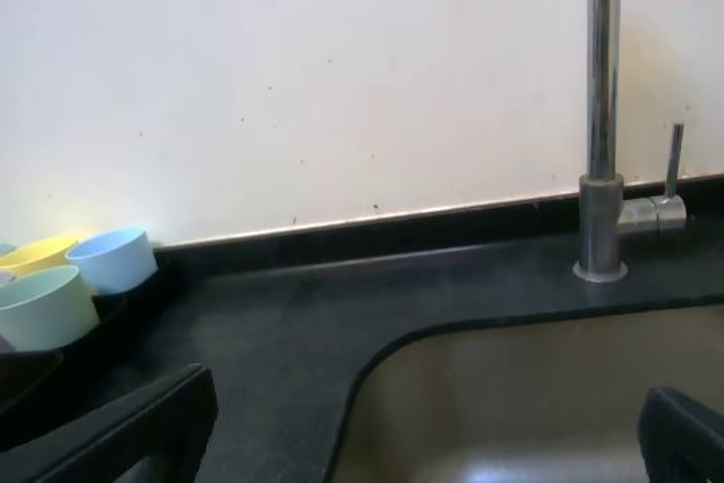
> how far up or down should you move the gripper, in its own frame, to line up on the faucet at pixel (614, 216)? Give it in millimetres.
It's 78 mm down in the gripper's frame.
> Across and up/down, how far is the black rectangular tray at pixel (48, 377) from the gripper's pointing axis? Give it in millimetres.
You'd move 301 mm left and 177 mm down.
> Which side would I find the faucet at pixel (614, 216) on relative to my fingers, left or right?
right
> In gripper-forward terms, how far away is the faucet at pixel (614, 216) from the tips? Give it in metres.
Roughly 0.273 m.
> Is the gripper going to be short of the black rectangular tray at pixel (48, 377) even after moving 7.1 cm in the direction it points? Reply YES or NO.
YES
